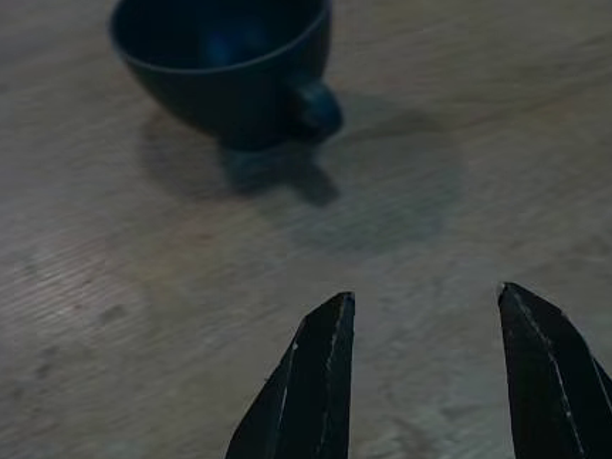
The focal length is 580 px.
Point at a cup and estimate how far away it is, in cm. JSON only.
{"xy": [222, 33], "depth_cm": 29.7}
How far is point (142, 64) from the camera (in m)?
0.23
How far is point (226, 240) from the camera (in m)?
0.26
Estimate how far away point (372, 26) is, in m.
0.35
